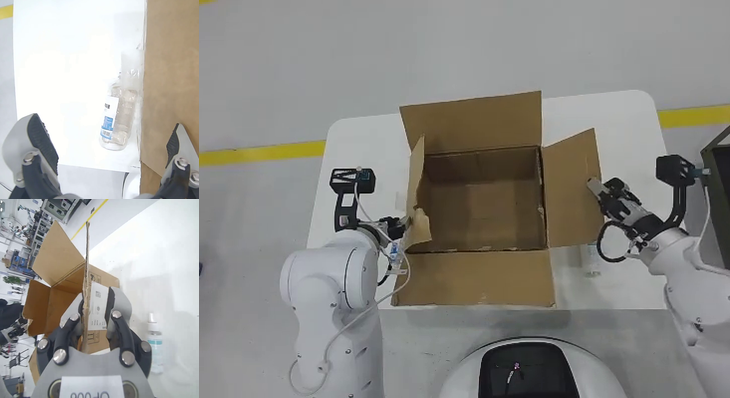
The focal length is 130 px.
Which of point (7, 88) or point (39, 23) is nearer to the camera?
point (39, 23)

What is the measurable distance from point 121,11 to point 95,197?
1.191m

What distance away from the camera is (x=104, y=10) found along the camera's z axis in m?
0.340

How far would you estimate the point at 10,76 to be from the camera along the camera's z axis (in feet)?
3.754

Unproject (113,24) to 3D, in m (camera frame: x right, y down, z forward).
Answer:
(0.034, -0.177, 0.335)

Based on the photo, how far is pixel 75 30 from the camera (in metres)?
0.358

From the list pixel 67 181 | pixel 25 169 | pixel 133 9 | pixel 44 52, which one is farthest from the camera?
pixel 67 181

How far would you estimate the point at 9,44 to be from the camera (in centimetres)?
114.2

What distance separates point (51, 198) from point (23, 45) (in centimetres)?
43.4

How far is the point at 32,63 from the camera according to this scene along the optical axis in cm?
39.0

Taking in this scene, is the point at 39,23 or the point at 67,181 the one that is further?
the point at 67,181

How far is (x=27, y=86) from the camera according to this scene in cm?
39.7

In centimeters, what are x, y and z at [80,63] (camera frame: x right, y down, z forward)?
(-4.6, -9.0, 35.6)

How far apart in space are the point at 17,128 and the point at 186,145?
125mm

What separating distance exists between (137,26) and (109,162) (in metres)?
0.345

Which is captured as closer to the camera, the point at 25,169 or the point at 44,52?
the point at 25,169

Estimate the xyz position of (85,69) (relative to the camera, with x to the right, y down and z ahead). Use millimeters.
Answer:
(-36, -74, 354)

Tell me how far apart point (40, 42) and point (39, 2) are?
105 mm

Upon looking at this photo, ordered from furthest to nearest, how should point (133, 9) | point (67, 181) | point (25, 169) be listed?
point (67, 181)
point (133, 9)
point (25, 169)

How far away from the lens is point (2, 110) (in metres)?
1.170

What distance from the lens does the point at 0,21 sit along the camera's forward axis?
1.158 m

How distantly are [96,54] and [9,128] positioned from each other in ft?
3.866

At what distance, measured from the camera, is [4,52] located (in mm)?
1155
